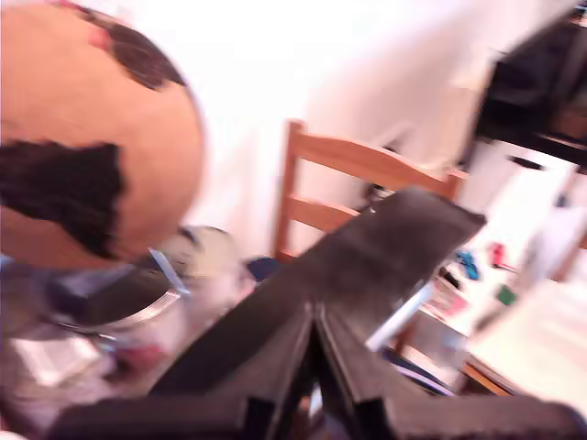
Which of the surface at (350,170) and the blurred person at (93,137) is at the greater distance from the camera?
the surface at (350,170)

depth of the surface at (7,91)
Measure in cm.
29.2 cm

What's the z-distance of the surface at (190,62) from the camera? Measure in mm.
615 mm

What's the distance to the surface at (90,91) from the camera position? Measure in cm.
30.5 cm

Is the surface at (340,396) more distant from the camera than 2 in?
yes

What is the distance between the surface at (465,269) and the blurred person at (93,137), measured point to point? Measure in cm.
116.1 cm

